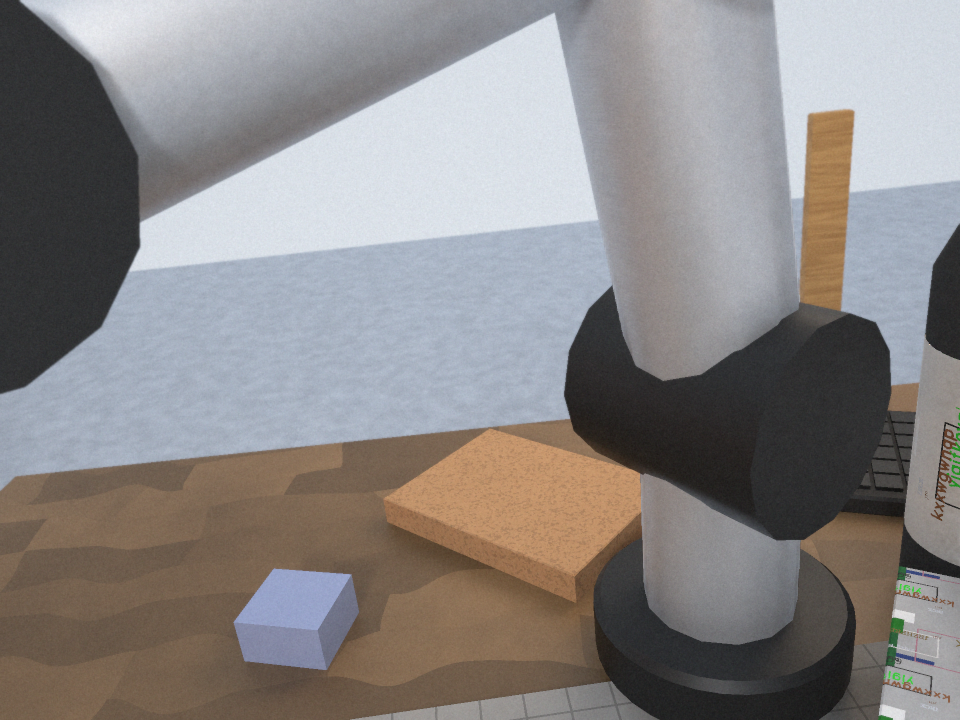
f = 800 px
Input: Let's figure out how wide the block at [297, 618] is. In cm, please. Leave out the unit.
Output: 6.4
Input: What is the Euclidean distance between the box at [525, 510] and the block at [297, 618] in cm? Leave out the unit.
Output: 16.4
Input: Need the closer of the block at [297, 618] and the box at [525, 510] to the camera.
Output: block
